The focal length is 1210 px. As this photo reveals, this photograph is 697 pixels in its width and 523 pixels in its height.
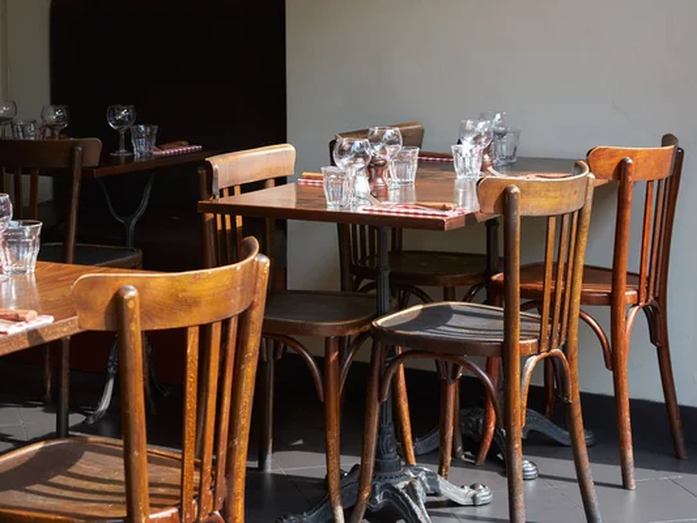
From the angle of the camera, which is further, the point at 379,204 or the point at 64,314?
the point at 379,204

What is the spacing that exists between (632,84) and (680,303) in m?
0.74

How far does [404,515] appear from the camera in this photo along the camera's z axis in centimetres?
314

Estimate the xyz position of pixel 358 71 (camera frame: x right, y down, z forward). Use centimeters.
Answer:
(4, -69, 439)

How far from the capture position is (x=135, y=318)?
1.77 meters

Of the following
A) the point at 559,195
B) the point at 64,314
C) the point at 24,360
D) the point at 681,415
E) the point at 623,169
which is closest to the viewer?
the point at 64,314

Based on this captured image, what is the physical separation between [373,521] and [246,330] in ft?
4.63

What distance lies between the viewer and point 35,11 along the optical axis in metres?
5.97

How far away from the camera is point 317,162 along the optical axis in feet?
14.7

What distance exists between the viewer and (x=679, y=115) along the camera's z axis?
3.89 meters

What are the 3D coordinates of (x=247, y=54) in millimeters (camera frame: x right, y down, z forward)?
(-463, -954, 5573)

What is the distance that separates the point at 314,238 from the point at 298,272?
148 millimetres

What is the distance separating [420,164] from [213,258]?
0.97 metres

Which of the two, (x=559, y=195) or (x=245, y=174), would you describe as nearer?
(x=559, y=195)

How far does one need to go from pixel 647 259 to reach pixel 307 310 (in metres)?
1.13

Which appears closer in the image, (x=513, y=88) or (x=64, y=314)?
(x=64, y=314)

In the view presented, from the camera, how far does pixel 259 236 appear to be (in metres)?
5.32

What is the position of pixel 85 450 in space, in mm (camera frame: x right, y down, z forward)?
(-499, 359, 2302)

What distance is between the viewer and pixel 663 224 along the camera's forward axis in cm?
368

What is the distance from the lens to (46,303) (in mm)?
2121

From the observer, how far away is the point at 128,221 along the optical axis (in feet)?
14.3

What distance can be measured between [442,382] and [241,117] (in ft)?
8.41

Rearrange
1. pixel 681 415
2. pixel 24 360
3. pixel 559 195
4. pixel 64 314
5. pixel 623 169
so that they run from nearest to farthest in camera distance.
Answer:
pixel 64 314 → pixel 559 195 → pixel 623 169 → pixel 681 415 → pixel 24 360
